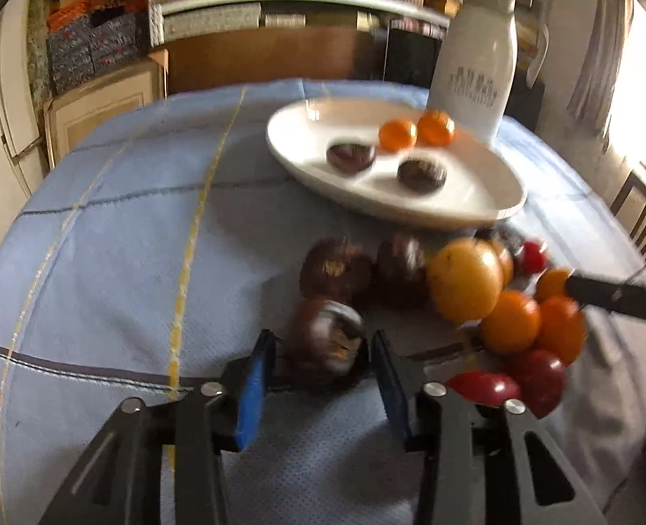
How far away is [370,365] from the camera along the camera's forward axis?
119 millimetres

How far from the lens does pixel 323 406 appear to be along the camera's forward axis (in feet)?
0.37

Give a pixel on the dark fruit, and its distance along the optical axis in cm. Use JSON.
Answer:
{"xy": [327, 339], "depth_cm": 10.4}

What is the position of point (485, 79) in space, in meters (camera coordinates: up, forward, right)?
(0.284, 0.300, 0.250)

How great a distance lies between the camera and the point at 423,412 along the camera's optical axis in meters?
0.07

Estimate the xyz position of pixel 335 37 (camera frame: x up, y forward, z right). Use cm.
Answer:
(89.9, 82.8, 4.9)

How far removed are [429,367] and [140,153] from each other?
1.199 feet

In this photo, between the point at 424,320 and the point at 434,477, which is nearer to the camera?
the point at 434,477

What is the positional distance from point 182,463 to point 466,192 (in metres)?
0.28

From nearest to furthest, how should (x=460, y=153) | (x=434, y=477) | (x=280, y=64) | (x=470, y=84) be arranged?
(x=434, y=477) → (x=460, y=153) → (x=470, y=84) → (x=280, y=64)

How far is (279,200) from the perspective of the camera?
21.1 centimetres

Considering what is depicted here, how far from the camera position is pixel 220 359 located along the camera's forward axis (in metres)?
0.12

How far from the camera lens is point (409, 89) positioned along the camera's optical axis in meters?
0.55

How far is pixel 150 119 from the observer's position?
355 mm

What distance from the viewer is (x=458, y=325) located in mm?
146

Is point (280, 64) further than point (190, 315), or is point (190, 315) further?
point (280, 64)

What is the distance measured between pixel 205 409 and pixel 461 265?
121 millimetres

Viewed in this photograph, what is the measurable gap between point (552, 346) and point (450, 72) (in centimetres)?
41.9
